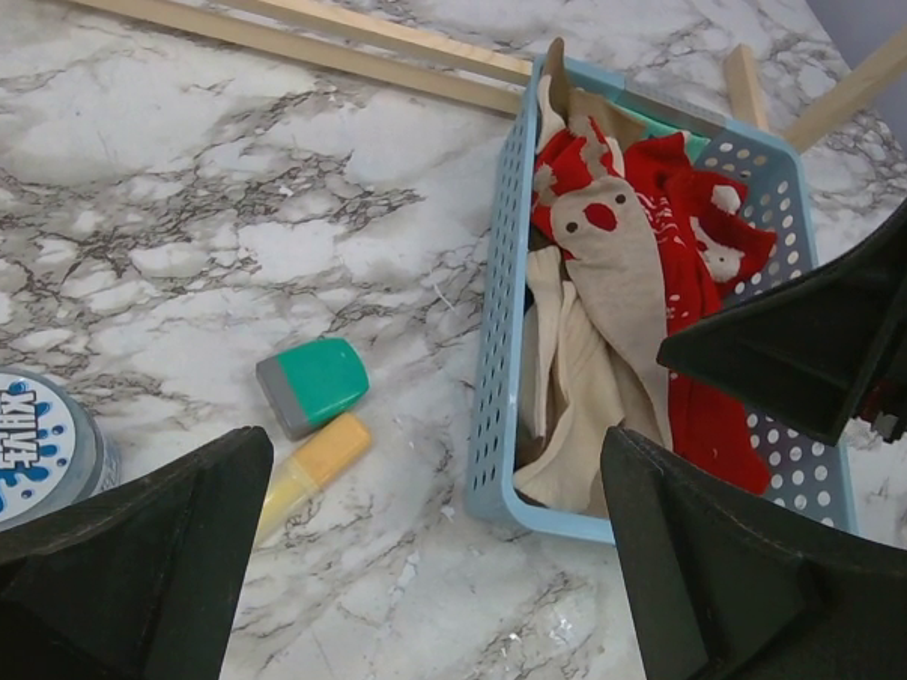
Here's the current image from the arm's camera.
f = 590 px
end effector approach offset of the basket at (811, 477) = 0.091 m.
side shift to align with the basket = Right 0.215 m.
